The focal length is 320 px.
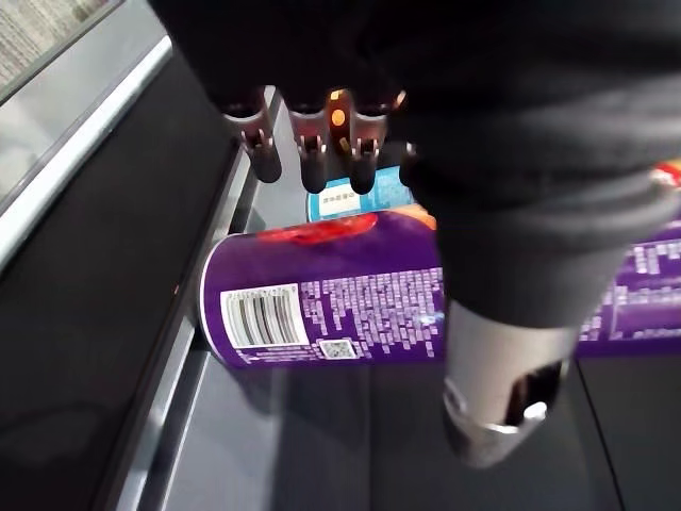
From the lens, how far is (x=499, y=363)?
0.066 m

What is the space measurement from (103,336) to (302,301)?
11.0 cm

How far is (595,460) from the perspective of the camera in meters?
0.238

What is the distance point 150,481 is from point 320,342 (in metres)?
0.071

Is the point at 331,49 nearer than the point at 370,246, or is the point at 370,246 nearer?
the point at 331,49

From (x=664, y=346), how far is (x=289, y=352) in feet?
0.396

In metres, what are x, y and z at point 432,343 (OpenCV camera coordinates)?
(0.027, 0.026, 0.108)

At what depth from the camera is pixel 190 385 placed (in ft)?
0.410

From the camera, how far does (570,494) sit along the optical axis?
0.234 metres

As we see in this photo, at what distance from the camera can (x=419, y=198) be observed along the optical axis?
0.064 m

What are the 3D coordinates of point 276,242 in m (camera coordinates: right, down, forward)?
(-0.029, -0.009, 0.128)

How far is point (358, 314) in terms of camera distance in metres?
0.110

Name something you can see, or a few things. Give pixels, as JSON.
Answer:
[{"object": "blue can", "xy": [356, 196]}]

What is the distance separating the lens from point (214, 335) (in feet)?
0.416

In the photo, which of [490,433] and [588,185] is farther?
[490,433]

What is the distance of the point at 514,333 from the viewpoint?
62mm

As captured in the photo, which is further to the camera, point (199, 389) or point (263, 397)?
point (263, 397)

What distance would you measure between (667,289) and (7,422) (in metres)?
0.222
